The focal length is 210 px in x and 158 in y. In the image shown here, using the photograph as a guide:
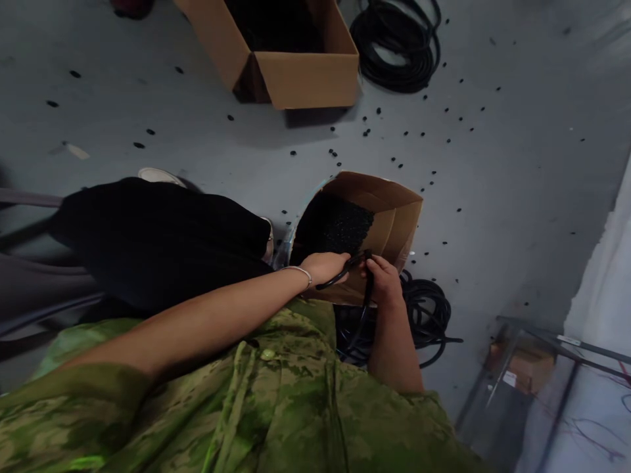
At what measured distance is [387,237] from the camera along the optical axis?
2.183ft

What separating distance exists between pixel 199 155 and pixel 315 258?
2.230ft

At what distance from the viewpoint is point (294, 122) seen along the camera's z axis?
0.812m

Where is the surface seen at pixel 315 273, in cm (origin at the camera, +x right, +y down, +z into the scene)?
(0.2, 8.0, 33.7)

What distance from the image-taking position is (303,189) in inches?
32.64

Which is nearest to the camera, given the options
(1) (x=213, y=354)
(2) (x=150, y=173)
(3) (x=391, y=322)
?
(1) (x=213, y=354)

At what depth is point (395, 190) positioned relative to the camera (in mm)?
561

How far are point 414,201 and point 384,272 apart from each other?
310mm

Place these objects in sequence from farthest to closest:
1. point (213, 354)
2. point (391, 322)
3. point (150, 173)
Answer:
point (150, 173), point (391, 322), point (213, 354)

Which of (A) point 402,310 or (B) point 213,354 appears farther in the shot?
(A) point 402,310

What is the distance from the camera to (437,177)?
976 millimetres

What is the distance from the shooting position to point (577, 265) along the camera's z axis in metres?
1.363

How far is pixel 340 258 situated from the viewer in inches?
15.26

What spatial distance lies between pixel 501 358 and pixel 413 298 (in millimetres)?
792

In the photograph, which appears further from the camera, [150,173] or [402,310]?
[150,173]

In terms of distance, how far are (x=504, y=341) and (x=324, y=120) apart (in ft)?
5.999

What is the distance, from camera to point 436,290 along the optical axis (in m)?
0.941

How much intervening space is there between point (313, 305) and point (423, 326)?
2.925ft

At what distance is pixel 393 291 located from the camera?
0.380 metres

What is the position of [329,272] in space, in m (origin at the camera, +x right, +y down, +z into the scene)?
(0.026, 0.080, 0.351)

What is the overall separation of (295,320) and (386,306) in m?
0.176

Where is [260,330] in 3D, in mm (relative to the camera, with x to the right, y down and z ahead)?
(-67, 159, 277)
